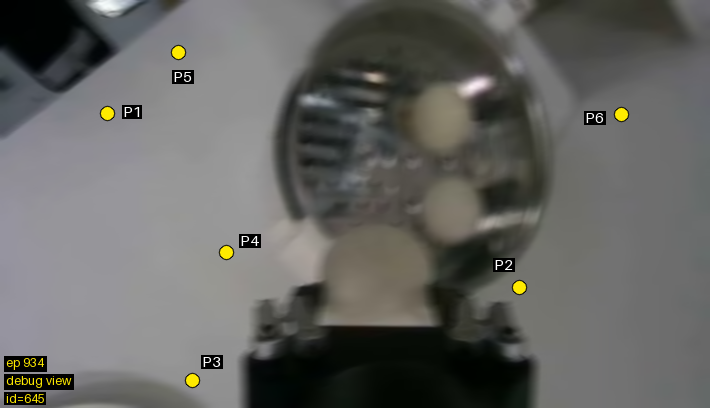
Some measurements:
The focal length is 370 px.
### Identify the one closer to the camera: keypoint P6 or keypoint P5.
Keypoint P5

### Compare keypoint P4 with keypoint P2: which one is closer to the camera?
Keypoint P4

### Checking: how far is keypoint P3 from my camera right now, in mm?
Roughly 452 mm

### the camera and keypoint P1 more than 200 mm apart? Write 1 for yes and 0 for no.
1

